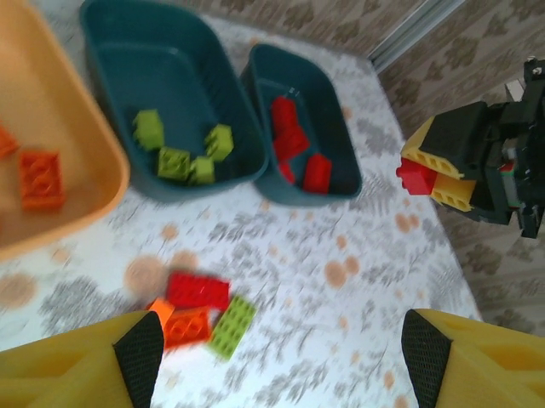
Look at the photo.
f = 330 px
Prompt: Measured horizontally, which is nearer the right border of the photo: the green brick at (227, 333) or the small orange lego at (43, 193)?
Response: the green brick

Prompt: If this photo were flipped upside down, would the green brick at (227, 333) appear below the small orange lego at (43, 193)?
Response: no

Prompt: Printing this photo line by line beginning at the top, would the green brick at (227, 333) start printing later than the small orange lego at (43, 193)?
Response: yes

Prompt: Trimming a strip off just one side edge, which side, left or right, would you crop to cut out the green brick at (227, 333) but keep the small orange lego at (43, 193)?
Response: right

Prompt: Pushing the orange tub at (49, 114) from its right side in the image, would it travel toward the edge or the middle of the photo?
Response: the edge

